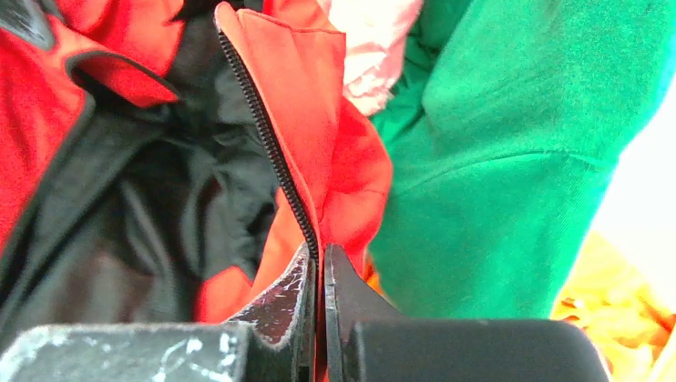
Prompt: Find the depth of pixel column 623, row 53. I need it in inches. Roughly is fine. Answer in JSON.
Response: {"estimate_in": 5}

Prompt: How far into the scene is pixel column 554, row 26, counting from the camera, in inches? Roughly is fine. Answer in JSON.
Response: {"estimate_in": 6}

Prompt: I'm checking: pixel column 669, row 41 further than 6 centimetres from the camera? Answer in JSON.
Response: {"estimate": true}

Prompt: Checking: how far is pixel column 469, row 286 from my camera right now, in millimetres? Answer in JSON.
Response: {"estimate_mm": 185}

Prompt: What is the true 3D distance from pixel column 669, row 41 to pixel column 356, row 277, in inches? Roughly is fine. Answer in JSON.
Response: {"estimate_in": 4}

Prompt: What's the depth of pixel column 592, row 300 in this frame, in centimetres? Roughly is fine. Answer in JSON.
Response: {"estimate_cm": 43}

